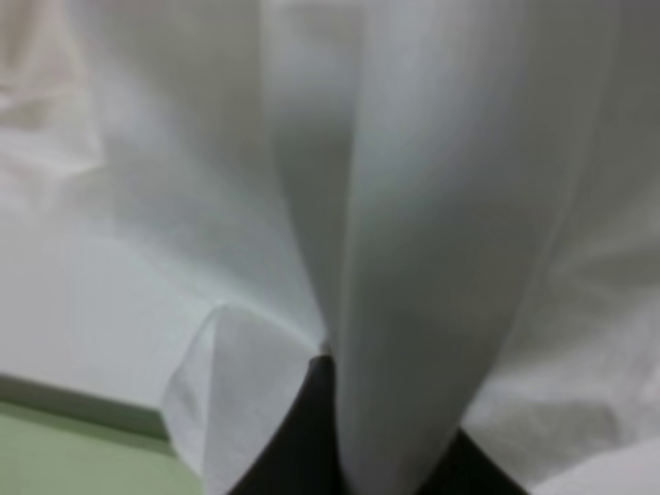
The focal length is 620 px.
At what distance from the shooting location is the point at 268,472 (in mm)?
84

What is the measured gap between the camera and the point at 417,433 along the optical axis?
9.3 centimetres

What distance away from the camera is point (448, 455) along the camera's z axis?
8.7 cm

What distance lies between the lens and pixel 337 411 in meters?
0.11

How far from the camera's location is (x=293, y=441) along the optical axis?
0.298 ft

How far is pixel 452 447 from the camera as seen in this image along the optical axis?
0.09 meters
